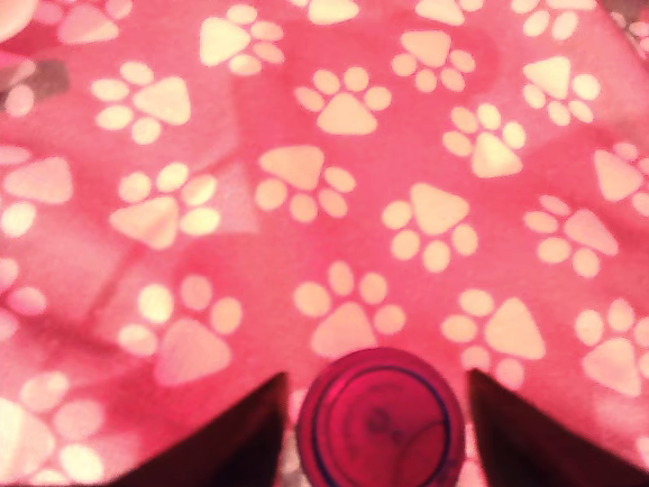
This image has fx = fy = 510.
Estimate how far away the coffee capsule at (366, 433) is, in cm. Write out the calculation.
Actual size ≈ 3.5 cm
Endpoints: (299, 417), (462, 457)
Size in pixels = sqrt((462 - 299)^2 + (457 - 417)^2) = 168 px
Depth = focal length * actual size / size in pixels = 510 * 3.5 / 168 = 10.6 cm
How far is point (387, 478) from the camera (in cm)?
10.2
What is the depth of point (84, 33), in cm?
17.9
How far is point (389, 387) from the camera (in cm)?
11.0
